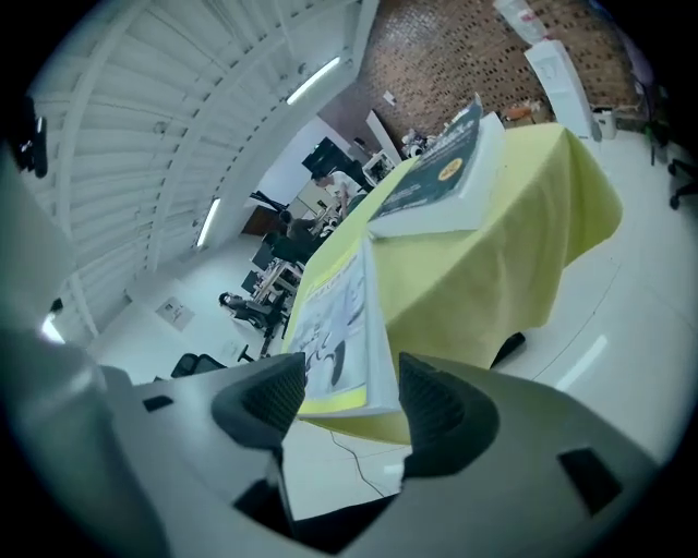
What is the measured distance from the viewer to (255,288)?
2.932m

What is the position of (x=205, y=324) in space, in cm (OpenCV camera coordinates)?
(-263.5, 89.4, 244.2)

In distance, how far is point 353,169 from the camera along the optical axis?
211.6cm

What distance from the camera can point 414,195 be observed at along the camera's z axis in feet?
0.595

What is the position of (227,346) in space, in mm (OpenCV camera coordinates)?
(-2206, 1285, 2505)

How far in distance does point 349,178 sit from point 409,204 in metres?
2.245

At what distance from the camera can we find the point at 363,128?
14.026ft

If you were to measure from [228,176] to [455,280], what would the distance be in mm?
4203

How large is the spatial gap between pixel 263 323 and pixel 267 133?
3687mm

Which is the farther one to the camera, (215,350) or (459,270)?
(215,350)

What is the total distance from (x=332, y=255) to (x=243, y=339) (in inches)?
132.60

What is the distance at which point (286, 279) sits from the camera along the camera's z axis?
3.851 metres

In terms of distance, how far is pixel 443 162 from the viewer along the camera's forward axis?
6.68 inches

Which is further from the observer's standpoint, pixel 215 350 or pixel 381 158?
pixel 381 158

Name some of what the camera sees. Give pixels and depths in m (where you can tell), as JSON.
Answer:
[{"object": "white book", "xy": [339, 326]}, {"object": "blue book", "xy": [441, 173], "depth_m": 0.159}]

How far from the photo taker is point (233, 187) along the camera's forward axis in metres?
3.083

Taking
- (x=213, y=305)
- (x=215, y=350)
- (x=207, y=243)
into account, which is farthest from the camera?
(x=207, y=243)

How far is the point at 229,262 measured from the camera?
392.9cm
